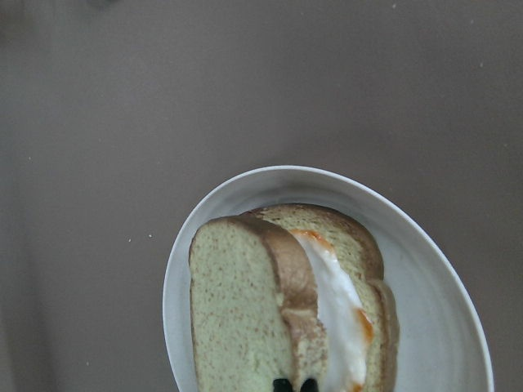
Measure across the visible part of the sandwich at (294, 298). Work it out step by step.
Physical size ≈ 10.8 cm
Edges: (190, 298), (393, 298)
Apparent size = 393 - 190 = 203 px
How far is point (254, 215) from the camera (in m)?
0.22
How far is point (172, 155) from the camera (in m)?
0.29
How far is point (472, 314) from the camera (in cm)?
15.9
